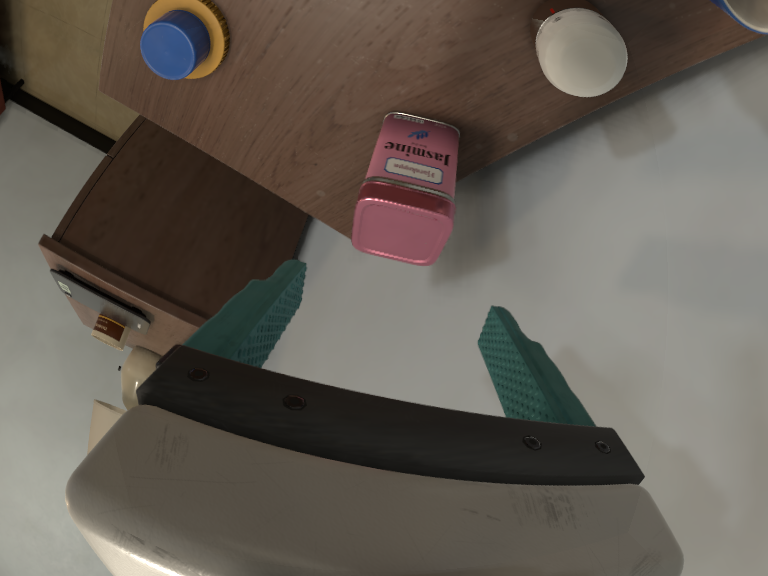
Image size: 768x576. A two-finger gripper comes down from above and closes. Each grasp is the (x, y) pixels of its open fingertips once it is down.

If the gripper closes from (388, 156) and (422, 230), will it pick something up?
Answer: No

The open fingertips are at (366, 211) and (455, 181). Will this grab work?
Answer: No

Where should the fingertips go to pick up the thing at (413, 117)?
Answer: [[353, 192], [460, 208]]

